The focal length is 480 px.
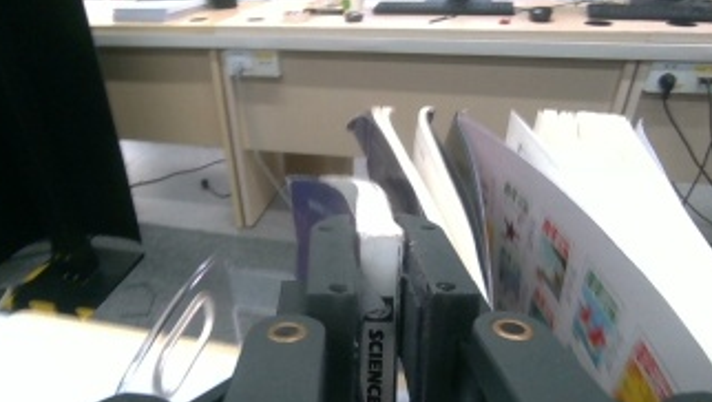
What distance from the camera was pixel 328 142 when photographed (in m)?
1.60

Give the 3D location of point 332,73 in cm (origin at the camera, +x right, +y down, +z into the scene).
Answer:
(-7.3, -38.6, 147.9)

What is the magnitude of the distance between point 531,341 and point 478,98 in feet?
4.72

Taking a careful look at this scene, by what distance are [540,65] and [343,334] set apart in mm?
1423

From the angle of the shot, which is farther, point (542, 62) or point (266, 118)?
point (266, 118)

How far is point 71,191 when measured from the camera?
4.699ft

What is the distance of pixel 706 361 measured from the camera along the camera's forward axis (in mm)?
113

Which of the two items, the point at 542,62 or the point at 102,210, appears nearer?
the point at 542,62

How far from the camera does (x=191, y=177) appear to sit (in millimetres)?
2193

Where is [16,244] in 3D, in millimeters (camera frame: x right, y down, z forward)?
(-1084, 137, 1463)

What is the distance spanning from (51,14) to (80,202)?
559 millimetres

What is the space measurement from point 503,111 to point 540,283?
1312mm

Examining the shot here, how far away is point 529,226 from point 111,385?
0.40 meters

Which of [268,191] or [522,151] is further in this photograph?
[268,191]

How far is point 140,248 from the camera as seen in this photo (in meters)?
1.71

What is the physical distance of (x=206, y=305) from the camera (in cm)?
34.0

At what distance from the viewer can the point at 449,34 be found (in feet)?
4.41

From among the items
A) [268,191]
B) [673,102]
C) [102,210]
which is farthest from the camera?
[268,191]

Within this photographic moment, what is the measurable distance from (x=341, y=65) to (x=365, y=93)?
11.3cm

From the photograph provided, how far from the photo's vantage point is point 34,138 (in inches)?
51.16

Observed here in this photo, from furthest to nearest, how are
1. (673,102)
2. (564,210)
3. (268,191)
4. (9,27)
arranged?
(268,191) → (673,102) → (9,27) → (564,210)

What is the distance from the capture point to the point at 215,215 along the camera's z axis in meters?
1.91

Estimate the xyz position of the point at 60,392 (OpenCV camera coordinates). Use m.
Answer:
(-0.267, 0.173, 0.411)
